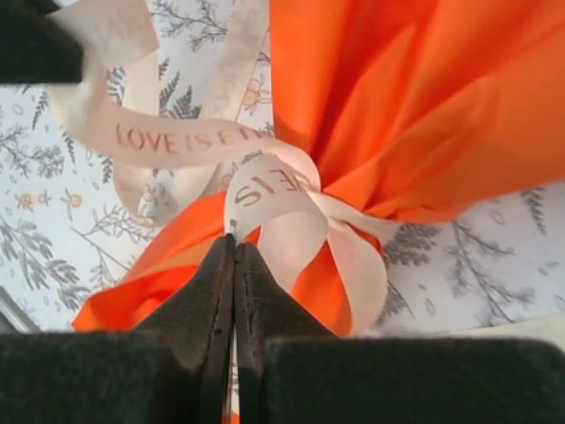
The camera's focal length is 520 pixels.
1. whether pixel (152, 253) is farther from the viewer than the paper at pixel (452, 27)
yes
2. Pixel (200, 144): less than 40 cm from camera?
yes
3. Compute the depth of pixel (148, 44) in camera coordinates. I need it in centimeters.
17.7
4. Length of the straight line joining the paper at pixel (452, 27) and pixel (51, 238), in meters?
0.285
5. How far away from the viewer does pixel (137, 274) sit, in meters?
0.256
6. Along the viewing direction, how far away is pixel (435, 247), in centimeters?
29.2
